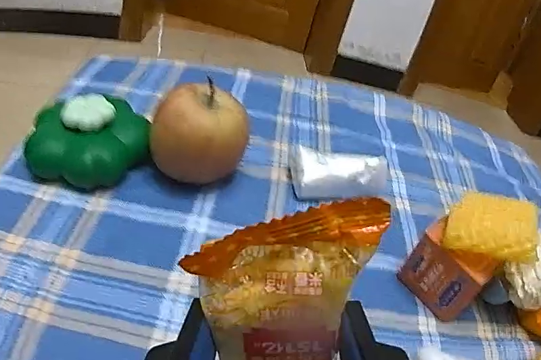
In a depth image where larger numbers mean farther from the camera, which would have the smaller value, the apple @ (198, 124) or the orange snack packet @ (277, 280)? the orange snack packet
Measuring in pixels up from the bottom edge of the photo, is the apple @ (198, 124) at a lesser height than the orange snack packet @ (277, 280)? no
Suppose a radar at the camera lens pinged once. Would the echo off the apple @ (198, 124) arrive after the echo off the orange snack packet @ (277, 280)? yes
